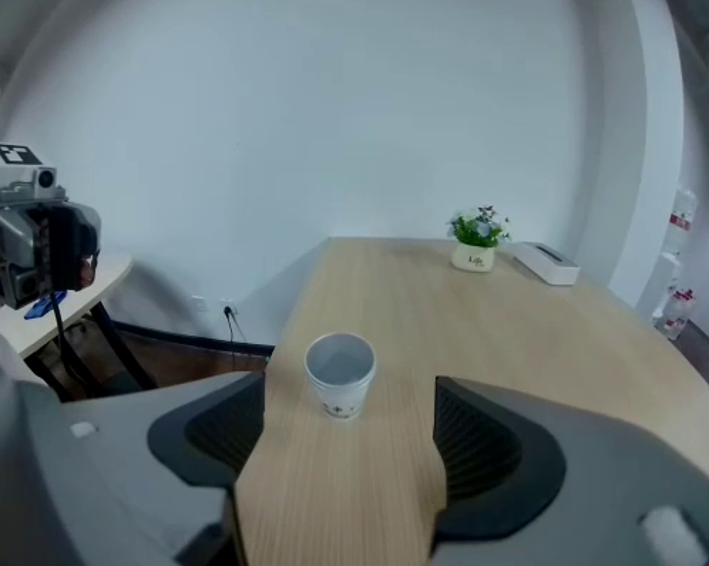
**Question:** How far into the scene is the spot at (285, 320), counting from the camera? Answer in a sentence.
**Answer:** The picture puts the spot at (285, 320) at a depth of 43.1 in.

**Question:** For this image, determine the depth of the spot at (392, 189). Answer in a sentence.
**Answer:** The distance from the camera to the spot at (392, 189) is 29.8 in.

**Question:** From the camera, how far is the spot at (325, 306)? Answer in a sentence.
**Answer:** The estimated depth of the spot at (325, 306) from the camera is 18.1 in.

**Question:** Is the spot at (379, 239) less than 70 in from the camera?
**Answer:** yes

